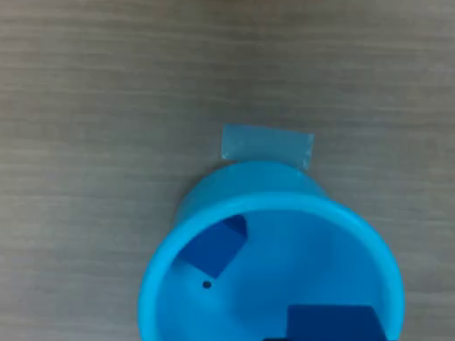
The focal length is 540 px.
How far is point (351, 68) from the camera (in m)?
0.248
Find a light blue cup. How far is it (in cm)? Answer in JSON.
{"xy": [309, 252], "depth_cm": 26.7}
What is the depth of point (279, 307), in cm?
27.3
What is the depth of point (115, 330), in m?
0.290
